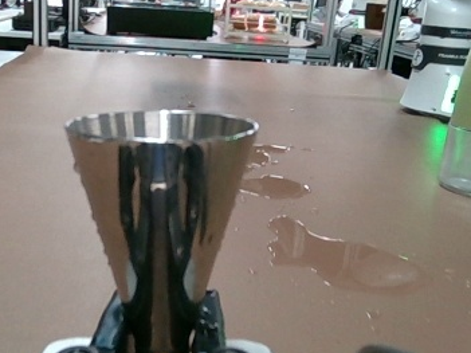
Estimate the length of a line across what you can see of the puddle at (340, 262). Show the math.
Real size: about 13.2 cm
Endpoints: (274, 239), (414, 288)
Apparent size = sqrt((414 - 274)^2 + (288 - 239)^2) = 148 px
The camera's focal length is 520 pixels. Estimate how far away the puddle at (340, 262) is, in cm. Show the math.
Distance from the camera = focal length * real size / apparent size = 520 * 13.2 / 148 = 46.4 cm
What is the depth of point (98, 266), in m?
0.436
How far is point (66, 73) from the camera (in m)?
1.295
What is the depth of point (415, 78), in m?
1.138
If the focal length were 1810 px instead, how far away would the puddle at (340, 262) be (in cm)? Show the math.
Distance from the camera = focal length * real size / apparent size = 1810 * 13.2 / 148 = 161.4 cm
